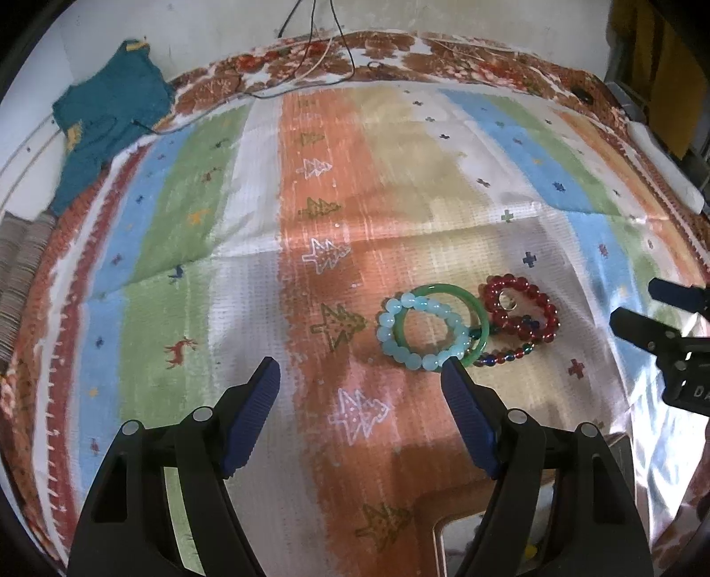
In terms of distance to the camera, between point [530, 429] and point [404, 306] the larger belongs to point [404, 306].
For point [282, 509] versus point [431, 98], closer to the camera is point [282, 509].
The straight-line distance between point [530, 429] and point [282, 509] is 16 centimeters.
